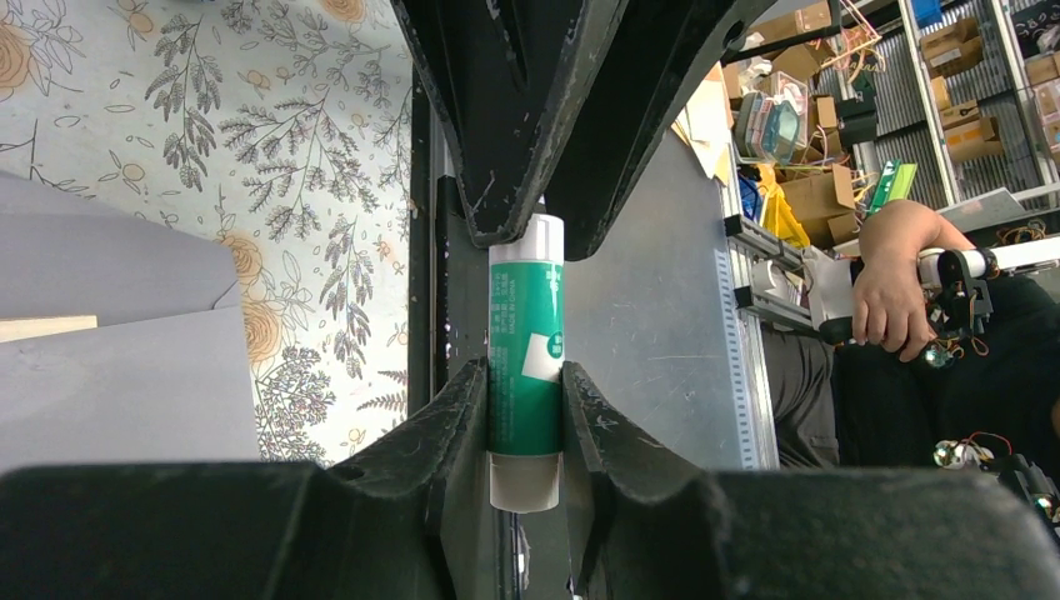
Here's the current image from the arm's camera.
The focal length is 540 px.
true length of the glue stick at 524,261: 0.069 metres.
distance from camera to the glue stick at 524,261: 0.132 metres.
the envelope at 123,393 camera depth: 0.256 metres.
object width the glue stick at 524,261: 0.018 metres.
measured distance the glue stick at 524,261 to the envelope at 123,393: 0.237 metres.
